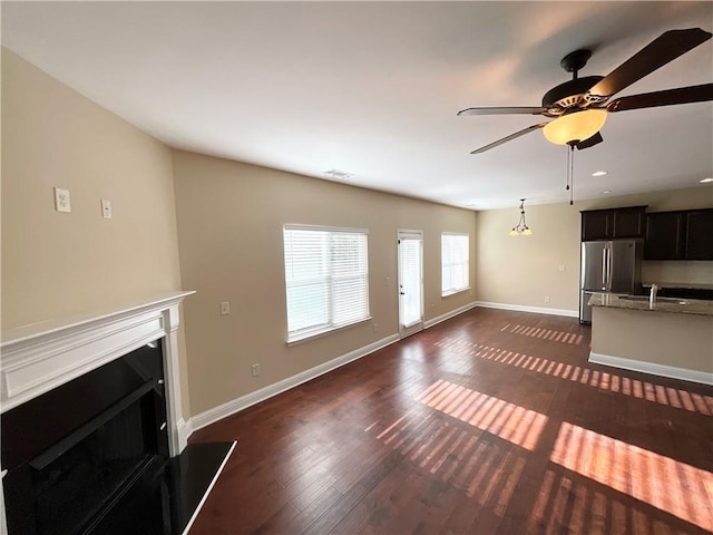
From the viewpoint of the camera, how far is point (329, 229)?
3.83m

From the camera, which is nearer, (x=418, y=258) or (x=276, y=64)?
(x=276, y=64)

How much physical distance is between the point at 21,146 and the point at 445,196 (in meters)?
5.19

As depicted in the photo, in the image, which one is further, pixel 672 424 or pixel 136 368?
pixel 672 424

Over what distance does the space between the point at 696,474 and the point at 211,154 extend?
15.1ft

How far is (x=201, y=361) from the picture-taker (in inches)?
108

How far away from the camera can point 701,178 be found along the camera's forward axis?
4301mm

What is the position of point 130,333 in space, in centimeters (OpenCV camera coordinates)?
(-145, 43, 184)

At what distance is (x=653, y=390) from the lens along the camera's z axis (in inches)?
126

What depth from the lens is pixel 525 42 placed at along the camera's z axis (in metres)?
1.33

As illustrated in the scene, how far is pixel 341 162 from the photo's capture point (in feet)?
9.99

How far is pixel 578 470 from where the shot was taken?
2100 millimetres

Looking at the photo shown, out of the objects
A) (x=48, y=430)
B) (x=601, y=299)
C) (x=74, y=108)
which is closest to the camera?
(x=48, y=430)

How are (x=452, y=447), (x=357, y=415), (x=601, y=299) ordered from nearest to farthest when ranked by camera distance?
(x=452, y=447) < (x=357, y=415) < (x=601, y=299)

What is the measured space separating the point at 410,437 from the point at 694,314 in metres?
3.71

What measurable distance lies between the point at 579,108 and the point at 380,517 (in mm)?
2547

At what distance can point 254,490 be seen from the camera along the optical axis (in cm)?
201

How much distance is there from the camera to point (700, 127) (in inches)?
93.0

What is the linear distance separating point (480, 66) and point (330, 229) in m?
2.61

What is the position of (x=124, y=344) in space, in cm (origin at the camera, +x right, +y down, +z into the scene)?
(-146, 49, 179)

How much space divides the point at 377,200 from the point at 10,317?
13.4ft

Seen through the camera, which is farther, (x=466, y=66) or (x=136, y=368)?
(x=136, y=368)

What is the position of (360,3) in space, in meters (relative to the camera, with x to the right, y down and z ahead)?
(0.01, -0.99, 1.08)
